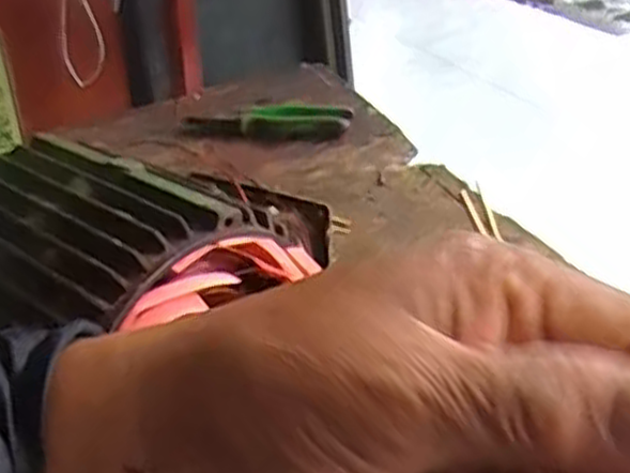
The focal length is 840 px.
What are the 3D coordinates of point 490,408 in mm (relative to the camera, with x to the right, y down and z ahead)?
(35, 35, 170)

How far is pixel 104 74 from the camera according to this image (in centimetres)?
106.0

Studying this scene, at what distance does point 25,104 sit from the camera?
100.0 centimetres

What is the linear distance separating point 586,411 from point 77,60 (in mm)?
942

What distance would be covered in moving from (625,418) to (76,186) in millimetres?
396

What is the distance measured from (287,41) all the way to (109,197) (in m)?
1.131

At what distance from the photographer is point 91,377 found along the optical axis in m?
0.211

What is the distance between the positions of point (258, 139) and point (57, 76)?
0.972ft

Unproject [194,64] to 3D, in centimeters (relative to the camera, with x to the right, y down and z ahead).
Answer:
(-16.1, -22.8, 111.5)

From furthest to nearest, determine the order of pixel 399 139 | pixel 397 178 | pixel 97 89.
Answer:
pixel 97 89
pixel 399 139
pixel 397 178

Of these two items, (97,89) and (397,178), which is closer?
(397,178)

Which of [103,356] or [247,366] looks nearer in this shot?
[247,366]

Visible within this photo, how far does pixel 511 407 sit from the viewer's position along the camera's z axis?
0.554ft

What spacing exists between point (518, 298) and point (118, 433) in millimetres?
102

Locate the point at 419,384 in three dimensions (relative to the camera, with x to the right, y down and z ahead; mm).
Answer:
(22, 31, 175)

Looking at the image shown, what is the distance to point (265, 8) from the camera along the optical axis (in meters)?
1.528

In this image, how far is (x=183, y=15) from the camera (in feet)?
3.522

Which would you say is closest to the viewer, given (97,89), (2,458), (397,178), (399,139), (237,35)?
(2,458)

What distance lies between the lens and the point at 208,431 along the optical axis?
19.6 cm

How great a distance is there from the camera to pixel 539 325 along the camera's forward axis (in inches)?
7.72

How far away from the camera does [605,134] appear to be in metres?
2.381

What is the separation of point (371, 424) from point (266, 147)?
76.7cm

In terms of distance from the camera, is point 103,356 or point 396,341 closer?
point 396,341
